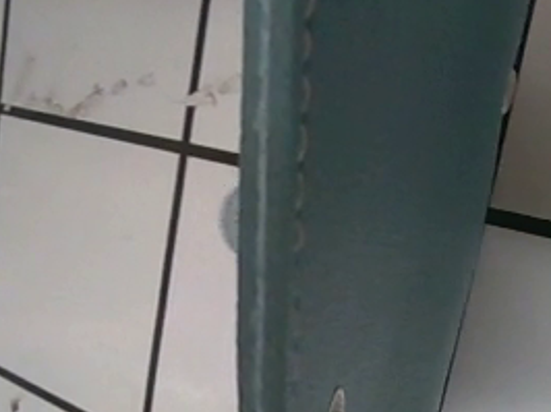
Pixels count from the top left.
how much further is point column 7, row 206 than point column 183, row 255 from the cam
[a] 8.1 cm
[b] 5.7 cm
b
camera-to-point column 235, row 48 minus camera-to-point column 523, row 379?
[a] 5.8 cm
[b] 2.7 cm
a
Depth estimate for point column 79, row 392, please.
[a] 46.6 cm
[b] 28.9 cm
b
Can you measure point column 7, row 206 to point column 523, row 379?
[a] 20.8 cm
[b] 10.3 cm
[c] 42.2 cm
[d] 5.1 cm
a
